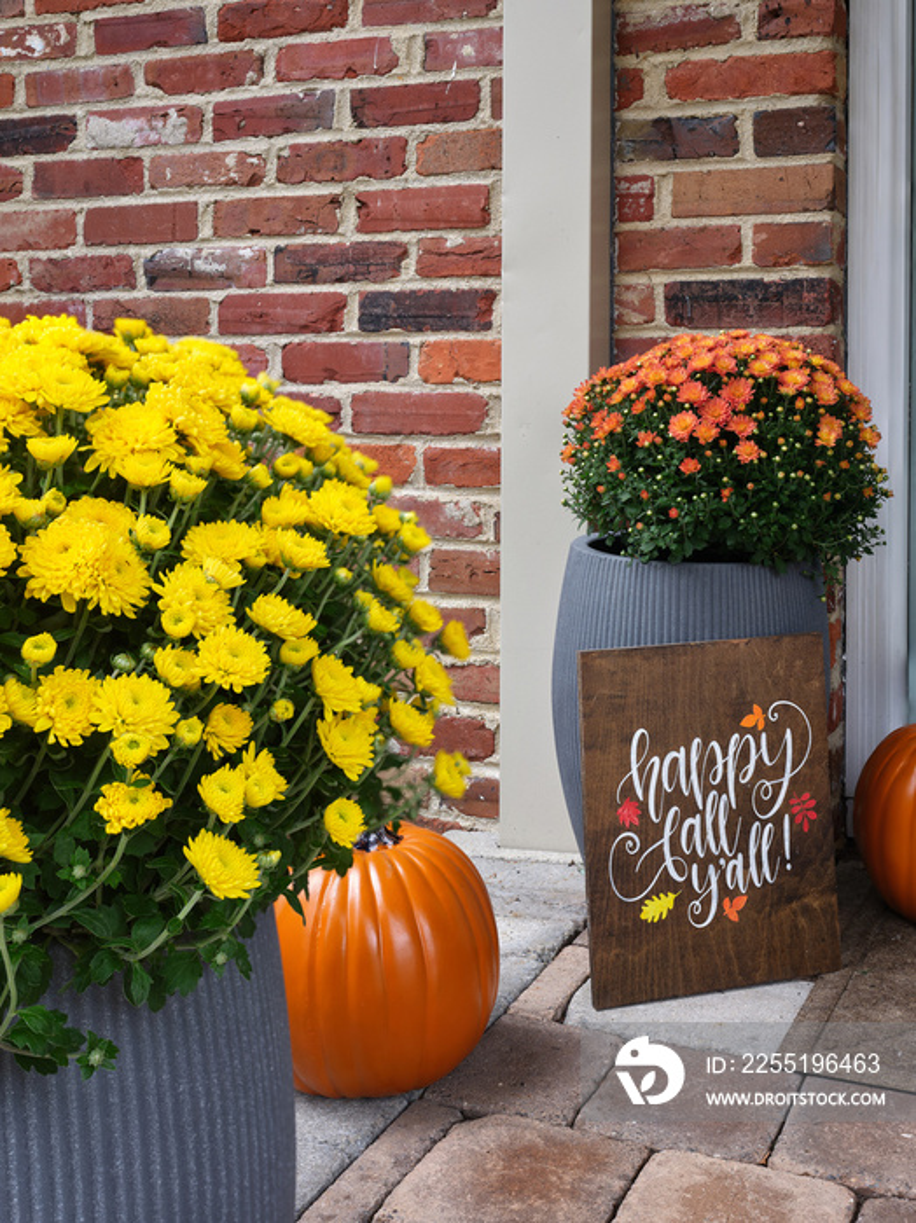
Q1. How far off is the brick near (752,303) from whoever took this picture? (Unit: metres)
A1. 2.412 m

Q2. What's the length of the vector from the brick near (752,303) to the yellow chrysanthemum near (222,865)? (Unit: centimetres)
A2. 138.7 cm

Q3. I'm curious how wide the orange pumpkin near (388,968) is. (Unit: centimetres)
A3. 27.2 cm

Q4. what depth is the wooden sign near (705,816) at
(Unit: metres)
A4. 2.086 m

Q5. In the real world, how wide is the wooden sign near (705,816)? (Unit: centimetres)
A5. 27.2 cm

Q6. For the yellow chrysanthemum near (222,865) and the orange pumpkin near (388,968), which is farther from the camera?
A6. The orange pumpkin

